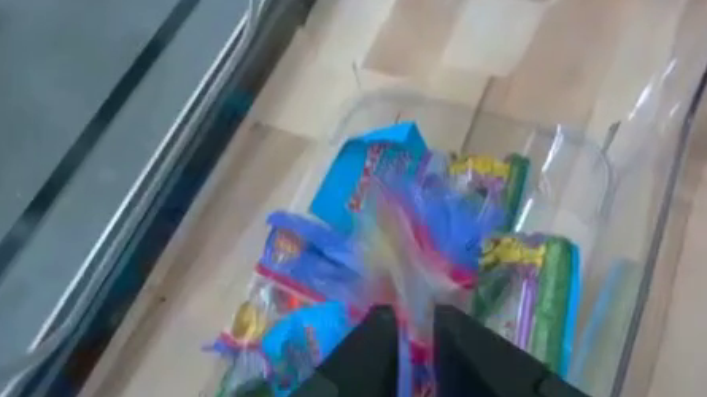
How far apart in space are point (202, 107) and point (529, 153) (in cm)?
18.0

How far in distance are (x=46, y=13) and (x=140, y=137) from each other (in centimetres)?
201.0

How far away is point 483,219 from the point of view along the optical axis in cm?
22.8

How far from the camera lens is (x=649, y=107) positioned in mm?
253

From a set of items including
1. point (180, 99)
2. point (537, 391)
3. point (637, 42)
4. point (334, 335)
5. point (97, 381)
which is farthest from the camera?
point (180, 99)

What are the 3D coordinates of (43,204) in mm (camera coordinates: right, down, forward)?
(-909, 18, 1531)

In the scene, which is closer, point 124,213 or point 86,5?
point 124,213

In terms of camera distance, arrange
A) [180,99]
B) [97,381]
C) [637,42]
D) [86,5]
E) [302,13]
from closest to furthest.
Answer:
[97,381], [637,42], [180,99], [302,13], [86,5]

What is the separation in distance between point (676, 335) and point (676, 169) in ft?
0.260

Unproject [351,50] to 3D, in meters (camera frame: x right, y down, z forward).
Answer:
(-0.001, -0.088, 0.313)

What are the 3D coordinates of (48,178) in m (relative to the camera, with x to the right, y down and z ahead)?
(-0.915, -0.058, 1.570)

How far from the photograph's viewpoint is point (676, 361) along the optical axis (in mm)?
199

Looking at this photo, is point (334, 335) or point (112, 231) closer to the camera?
point (334, 335)

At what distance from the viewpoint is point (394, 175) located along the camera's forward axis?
23.0 centimetres

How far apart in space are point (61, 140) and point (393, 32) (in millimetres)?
1613

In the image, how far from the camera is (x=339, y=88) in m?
0.301

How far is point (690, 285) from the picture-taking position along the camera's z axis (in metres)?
0.211

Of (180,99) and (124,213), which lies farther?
(180,99)

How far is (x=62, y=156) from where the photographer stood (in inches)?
62.83

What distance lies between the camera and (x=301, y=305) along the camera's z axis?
0.224 metres

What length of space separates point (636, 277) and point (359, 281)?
12.0 centimetres

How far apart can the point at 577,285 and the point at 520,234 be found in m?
0.033

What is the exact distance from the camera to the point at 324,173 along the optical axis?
275 mm
